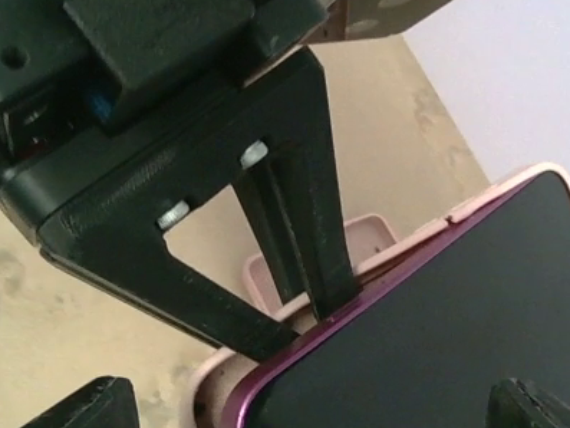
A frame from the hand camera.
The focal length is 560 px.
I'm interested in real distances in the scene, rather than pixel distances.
Operator: how far pixel x=376, y=239 from pixel x=468, y=29
Robot: Roughly 0.268 m.
Operator: how far pixel x=50, y=200 from pixel x=154, y=69
Robot: Roughly 0.029 m.
Operator: how far pixel x=201, y=310 from pixel x=170, y=273
Robot: Roughly 0.011 m.
Operator: Pixel x=201, y=310 — depth?
Robot: Roughly 0.115 m from the viewpoint.
Operator: Which of pixel x=468, y=29 and pixel x=63, y=240 is at the front, depth-wise?
Robot: The closer one is pixel x=63, y=240.
